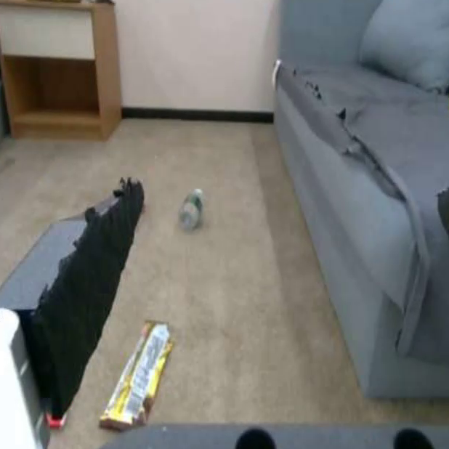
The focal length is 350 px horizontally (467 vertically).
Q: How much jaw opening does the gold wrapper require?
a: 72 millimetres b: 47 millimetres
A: a: 72 millimetres
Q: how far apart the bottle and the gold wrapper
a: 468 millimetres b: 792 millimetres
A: a: 468 millimetres
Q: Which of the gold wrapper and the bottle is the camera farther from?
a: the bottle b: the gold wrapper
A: a: the bottle
